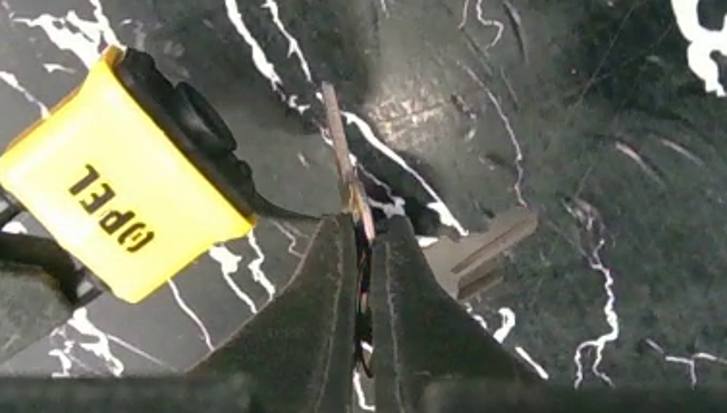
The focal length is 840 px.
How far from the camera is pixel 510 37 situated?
16.9 cm

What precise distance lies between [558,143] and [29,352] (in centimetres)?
24.8

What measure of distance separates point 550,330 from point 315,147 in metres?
0.074

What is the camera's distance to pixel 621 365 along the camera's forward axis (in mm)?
205

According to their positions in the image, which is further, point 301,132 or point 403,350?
point 301,132

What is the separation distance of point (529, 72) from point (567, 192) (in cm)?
2.9

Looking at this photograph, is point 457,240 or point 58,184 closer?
point 58,184

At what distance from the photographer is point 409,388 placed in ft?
0.251

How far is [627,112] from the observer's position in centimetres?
16.6

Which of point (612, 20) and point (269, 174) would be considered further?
point (269, 174)

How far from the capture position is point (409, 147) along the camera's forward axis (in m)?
0.196

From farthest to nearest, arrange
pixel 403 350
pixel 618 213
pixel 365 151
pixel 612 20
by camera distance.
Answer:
pixel 365 151 > pixel 618 213 > pixel 612 20 > pixel 403 350

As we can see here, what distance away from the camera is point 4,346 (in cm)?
19.0

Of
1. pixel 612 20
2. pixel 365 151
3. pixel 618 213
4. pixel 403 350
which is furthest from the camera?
pixel 365 151

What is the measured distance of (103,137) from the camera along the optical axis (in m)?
0.172

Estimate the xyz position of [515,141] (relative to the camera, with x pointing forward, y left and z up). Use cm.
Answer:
(18.2, -3.3, 1.4)

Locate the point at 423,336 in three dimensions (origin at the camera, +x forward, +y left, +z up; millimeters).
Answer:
(92, -7, -14)

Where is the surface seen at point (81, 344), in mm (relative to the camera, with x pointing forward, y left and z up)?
(317, 104, -50)

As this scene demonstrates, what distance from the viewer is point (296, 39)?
7.61 inches

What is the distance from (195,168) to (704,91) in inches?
4.06

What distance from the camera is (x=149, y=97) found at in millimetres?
172

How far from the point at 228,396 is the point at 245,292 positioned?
0.217 m
